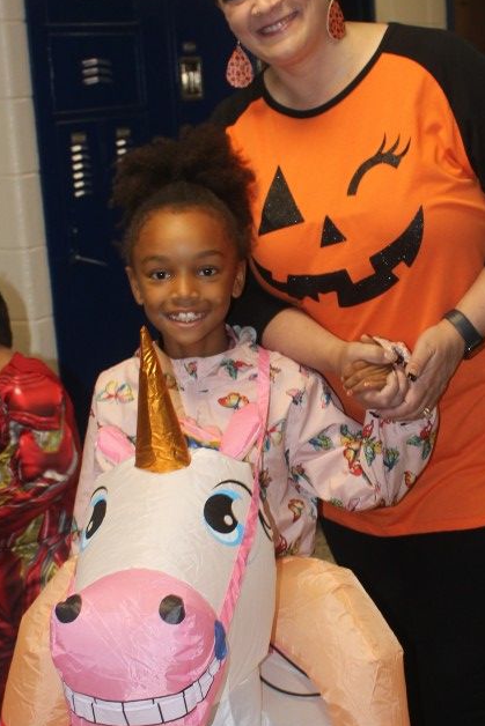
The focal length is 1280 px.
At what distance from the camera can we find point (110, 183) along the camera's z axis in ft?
13.6

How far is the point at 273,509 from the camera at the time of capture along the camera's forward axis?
1.61 meters

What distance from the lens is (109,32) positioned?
402cm

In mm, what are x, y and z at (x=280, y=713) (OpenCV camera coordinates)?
(45, 422, 1521)

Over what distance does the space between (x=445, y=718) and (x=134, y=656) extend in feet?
2.24

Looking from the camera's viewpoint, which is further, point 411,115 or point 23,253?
point 23,253

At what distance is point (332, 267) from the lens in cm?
165

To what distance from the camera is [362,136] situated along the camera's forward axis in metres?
1.63

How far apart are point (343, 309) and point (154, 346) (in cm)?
28

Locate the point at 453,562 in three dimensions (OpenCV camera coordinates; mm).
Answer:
(277, 263, 1669)

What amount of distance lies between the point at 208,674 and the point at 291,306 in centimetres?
58

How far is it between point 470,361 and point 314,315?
0.21 m

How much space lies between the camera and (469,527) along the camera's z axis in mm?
1645

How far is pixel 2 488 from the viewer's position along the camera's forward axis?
7.84 ft

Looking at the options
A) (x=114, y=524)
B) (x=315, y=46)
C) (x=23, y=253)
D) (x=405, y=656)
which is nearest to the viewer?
(x=114, y=524)

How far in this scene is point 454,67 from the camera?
1627 millimetres

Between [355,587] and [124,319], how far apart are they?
8.76ft

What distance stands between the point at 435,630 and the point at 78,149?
2.55m

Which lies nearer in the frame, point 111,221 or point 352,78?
point 352,78

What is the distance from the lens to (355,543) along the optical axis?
70.8 inches

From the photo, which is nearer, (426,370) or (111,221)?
(426,370)

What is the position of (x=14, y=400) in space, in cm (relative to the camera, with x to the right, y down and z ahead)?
(-42, 7, 238)

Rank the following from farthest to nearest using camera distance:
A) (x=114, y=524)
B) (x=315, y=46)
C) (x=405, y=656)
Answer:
(x=405, y=656) → (x=315, y=46) → (x=114, y=524)
